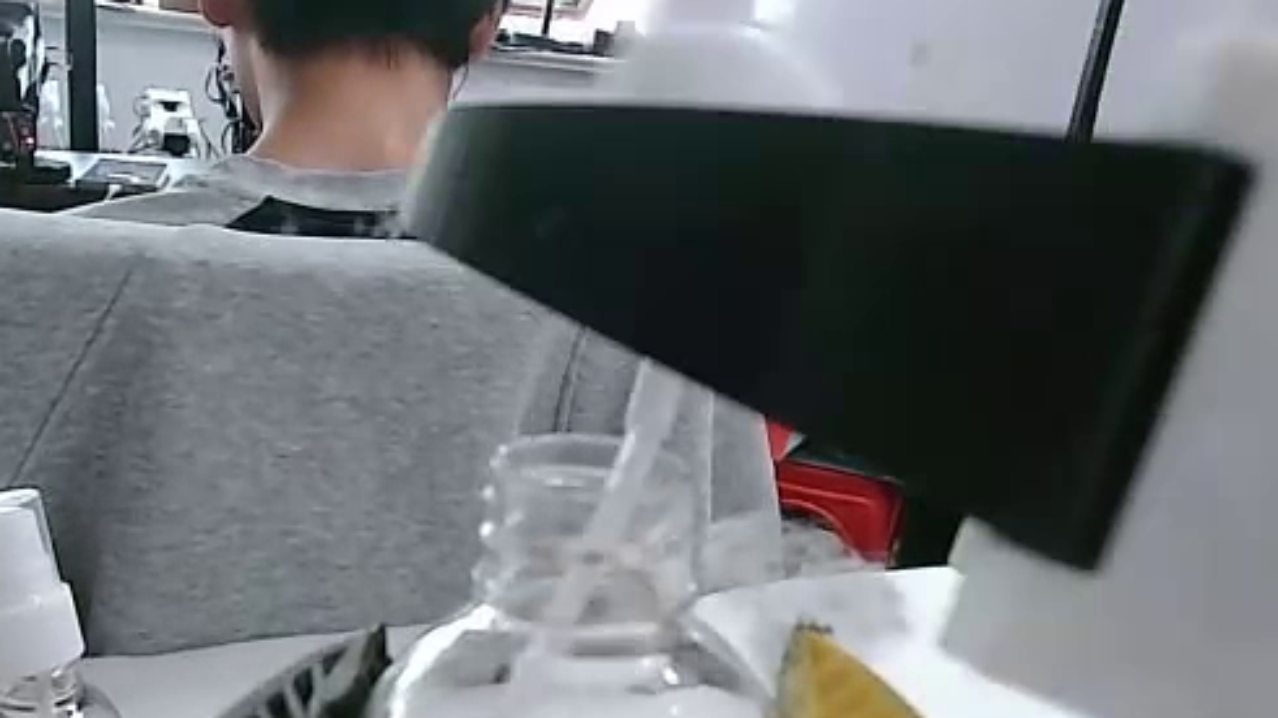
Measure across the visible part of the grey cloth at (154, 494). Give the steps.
Real size: about 17.7 cm
Edge pixels: (154, 227), (154, 651)
Size in pixels = 651 - 227 = 424 px
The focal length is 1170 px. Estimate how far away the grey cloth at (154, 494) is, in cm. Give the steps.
Distance from the camera = focal length * real size / size in pixels = 1170 * 17.7 / 424 = 48.8 cm
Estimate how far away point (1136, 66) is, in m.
2.679
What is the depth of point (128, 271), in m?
0.456
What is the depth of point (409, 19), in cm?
62.8
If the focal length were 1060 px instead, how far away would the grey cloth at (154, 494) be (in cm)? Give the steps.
Distance from the camera = focal length * real size / size in pixels = 1060 * 17.7 / 424 = 44.2 cm
